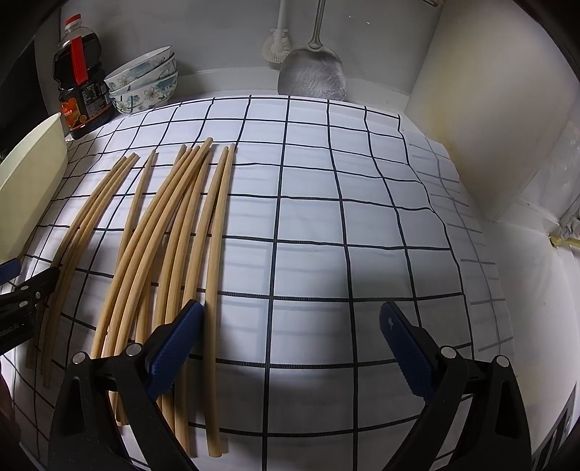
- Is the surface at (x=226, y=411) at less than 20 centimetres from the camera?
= Yes
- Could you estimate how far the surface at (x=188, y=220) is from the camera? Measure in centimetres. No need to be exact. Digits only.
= 14
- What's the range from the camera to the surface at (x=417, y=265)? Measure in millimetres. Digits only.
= 142
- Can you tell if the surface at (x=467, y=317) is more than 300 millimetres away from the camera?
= No
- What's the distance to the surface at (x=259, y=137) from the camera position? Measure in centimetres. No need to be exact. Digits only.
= 21
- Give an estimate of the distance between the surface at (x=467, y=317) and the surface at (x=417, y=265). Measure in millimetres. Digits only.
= 59
